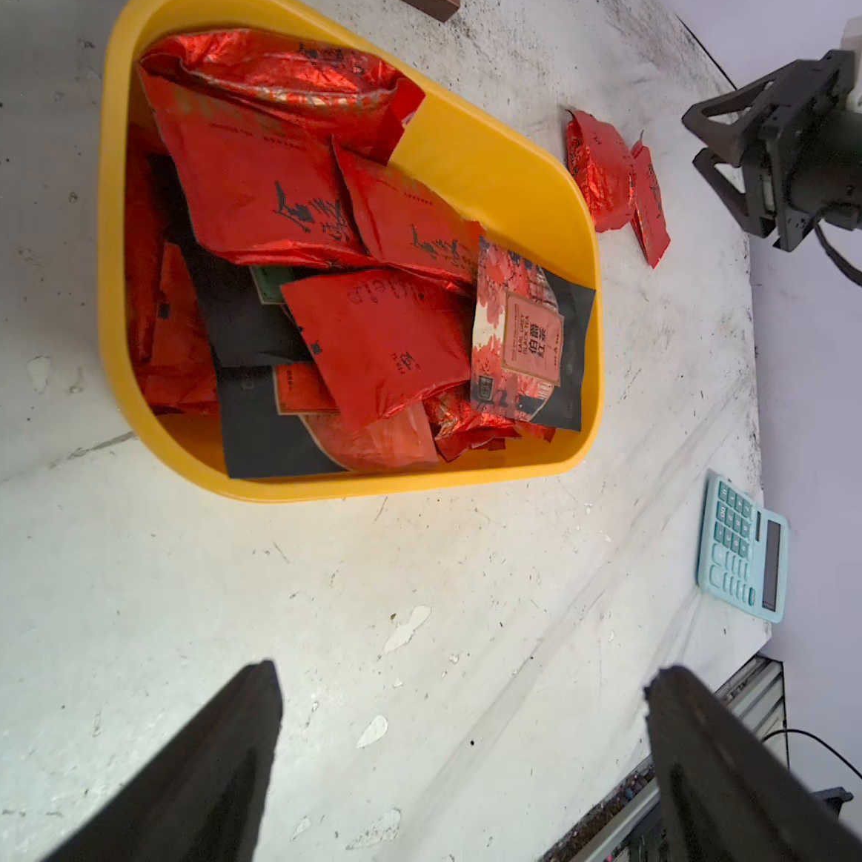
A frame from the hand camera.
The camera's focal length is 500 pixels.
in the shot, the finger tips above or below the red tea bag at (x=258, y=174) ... below
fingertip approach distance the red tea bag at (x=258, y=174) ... 0.12 m
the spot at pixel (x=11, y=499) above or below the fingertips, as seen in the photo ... above
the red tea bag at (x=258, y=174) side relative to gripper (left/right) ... left
